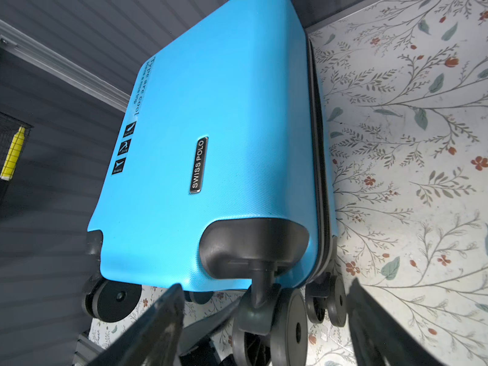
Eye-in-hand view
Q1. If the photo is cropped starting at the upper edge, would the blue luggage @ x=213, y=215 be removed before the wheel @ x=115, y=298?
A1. yes

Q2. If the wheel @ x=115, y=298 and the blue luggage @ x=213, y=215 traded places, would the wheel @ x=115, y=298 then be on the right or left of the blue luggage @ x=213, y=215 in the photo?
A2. right

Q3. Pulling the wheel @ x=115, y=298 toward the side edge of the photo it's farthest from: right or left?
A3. right

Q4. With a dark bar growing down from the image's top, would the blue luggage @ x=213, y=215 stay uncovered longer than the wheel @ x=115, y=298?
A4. no

